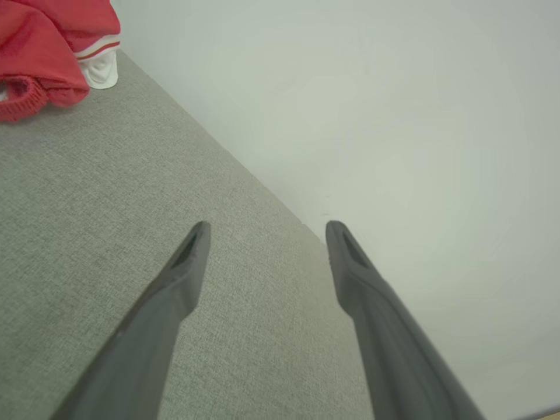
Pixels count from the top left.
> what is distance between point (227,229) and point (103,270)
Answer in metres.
The straight-line distance between point (227,229) and point (103,270) is 0.142 m.
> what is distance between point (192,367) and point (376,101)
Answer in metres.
The straight-line distance between point (192,367) and point (376,101) is 0.567 m.
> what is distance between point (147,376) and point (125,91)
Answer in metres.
The straight-line distance between point (147,376) and point (125,91) is 0.368 m.
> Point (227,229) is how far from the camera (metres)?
Point (227,229) sits 0.307 m from the camera.
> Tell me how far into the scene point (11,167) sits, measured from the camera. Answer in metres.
Point (11,167) appears at a camera distance of 0.172 m.
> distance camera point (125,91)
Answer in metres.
In camera coordinates, point (125,91) has a depth of 0.337 m.
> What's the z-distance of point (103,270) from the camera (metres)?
The camera's distance to point (103,270) comes out to 0.179 m.
